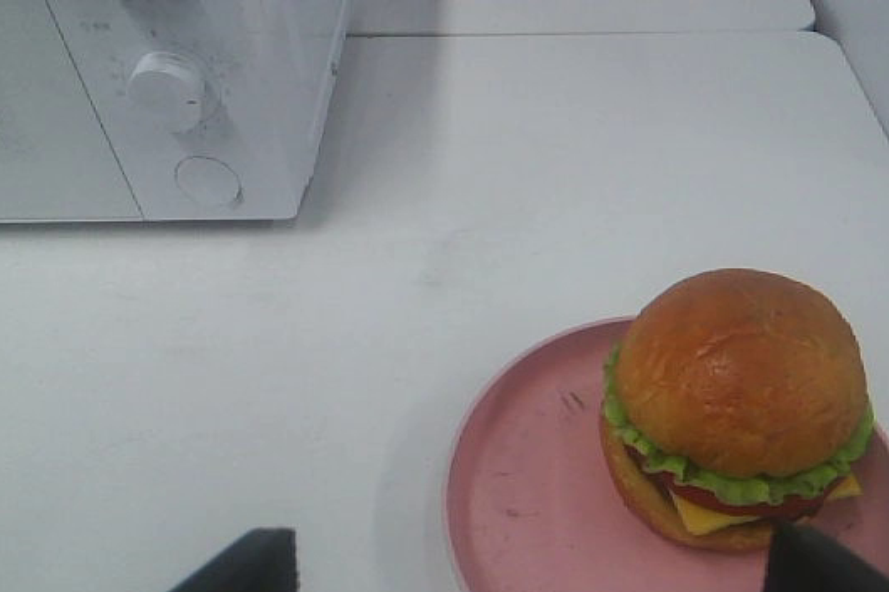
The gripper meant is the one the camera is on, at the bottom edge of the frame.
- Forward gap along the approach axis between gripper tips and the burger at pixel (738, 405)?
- ~0.20 meters.
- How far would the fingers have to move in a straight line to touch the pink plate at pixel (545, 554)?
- ~0.27 meters.
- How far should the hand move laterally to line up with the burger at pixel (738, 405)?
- Right by 0.09 meters.
